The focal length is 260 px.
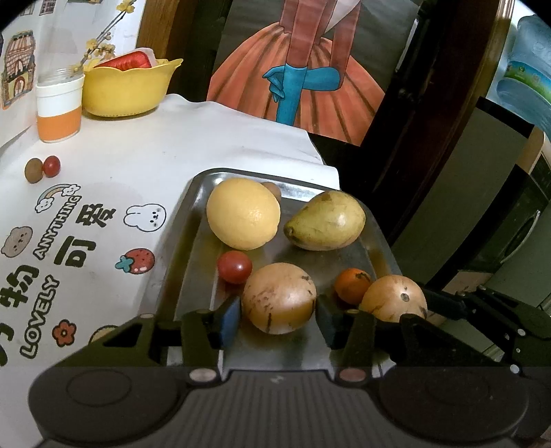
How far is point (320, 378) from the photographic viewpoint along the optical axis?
2.23 inches

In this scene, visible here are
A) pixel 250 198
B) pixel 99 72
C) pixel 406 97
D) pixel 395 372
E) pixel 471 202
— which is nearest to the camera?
pixel 395 372

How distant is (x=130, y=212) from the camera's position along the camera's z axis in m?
0.206

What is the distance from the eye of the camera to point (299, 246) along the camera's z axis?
0.218 m

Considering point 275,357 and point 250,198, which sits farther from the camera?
point 250,198

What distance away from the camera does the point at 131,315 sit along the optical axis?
0.139 m

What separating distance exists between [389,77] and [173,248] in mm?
936

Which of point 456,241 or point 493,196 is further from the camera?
point 456,241

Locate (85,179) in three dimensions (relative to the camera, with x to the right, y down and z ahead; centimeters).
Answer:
(-21.2, -6.6, 21.8)

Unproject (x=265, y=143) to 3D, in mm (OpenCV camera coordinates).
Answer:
(-21, -163, 415)

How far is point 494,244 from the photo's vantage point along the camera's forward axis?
54.3 cm

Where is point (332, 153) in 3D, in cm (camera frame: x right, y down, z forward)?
(20.8, -32.7, 92.5)

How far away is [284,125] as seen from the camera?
52.7 centimetres

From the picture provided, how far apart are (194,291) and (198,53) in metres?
0.745

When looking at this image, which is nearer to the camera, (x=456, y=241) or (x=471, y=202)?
(x=471, y=202)

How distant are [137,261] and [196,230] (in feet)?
0.194

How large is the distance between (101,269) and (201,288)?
0.079 metres

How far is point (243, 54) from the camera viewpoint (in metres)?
0.619

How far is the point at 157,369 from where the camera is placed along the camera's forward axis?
5.8 cm

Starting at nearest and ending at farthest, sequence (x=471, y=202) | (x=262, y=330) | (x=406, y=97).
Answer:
(x=262, y=330) → (x=471, y=202) → (x=406, y=97)

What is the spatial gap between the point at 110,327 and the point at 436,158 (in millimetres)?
899

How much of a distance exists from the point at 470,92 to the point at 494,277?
24.71 inches

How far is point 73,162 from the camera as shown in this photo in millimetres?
231
